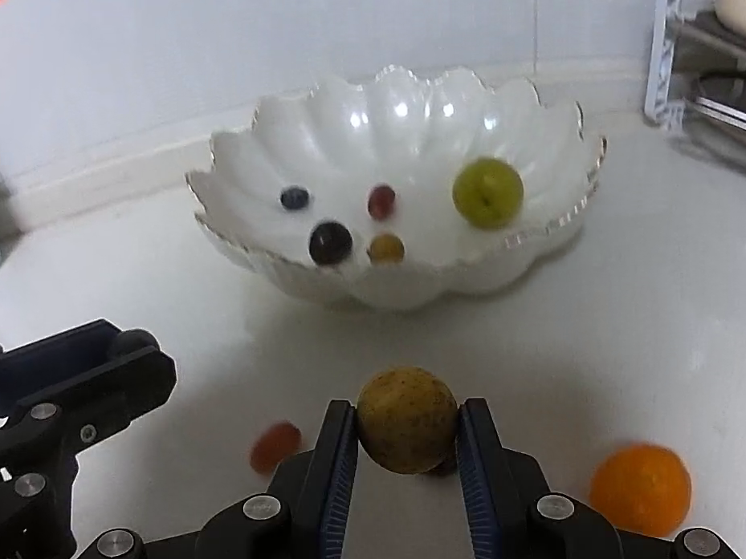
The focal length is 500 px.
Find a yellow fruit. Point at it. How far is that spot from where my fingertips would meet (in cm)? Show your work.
Where the fingertips would meet: at (411, 415), depth ≈ 12.9 cm
Yellow fruit: at (408, 427), depth ≈ 11.1 cm
Ahead = object depth − fingertip depth = 11.1 − 12.9 = -1.8 cm
Right of the fingertips ≈ -0.1 cm
Down from the fingertips ≈ -0.2 cm
Straight-line distance = √(ahead² + right² + down²) = √((-1.8)² + (-0.1)² + (-0.2)²) = 1.8 cm
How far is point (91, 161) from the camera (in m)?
0.422
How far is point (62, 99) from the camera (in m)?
0.374
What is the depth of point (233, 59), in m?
0.401
